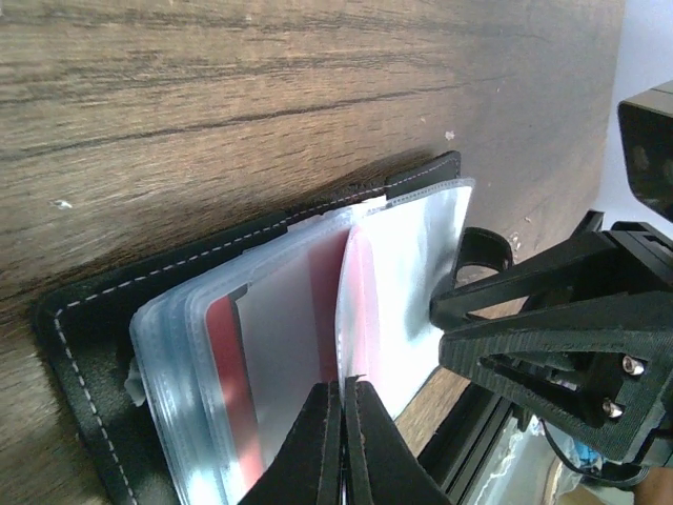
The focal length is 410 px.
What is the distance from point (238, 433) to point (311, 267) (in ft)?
0.142

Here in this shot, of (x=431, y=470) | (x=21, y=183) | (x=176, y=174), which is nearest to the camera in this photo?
(x=21, y=183)

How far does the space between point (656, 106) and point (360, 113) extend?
0.099 m

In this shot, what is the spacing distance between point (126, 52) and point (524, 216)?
0.279 m

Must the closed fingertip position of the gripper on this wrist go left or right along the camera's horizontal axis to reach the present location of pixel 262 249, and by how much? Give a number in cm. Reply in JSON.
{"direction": "left", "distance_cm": 1.9}

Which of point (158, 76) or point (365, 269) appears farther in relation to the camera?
point (365, 269)

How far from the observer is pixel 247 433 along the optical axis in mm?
95

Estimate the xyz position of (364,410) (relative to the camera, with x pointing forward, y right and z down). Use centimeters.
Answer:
(7.5, 0.4, 2.8)

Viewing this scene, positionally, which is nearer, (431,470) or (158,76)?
(158,76)

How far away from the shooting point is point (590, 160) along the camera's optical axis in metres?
0.471

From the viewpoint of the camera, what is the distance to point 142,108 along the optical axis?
7.8cm

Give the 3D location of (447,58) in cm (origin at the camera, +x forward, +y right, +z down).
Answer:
(16.8, 4.4, -8.1)

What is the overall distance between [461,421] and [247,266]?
23.6 centimetres

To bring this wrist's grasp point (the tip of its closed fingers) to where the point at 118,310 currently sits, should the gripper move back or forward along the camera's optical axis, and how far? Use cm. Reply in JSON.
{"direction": "back", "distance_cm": 1.8}

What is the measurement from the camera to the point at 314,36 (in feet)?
0.358

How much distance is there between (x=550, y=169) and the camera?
0.333 m

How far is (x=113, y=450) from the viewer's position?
8.0 cm

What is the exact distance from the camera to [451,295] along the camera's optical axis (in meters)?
0.176

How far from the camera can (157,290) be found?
0.082 m

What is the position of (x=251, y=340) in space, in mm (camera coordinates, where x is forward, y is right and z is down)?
(93, -20, 19)

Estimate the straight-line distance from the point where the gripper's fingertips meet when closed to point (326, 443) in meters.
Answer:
0.031

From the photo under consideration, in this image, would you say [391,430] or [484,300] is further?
[484,300]

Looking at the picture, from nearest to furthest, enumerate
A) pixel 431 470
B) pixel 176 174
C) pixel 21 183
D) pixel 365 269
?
pixel 21 183 → pixel 176 174 → pixel 365 269 → pixel 431 470

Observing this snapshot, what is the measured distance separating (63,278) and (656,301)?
0.544ft

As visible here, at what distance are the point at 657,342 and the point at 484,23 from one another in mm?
152

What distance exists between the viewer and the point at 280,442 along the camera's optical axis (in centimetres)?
10.5

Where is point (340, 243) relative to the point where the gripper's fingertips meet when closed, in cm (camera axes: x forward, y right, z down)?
(2.2, -0.1, -3.8)
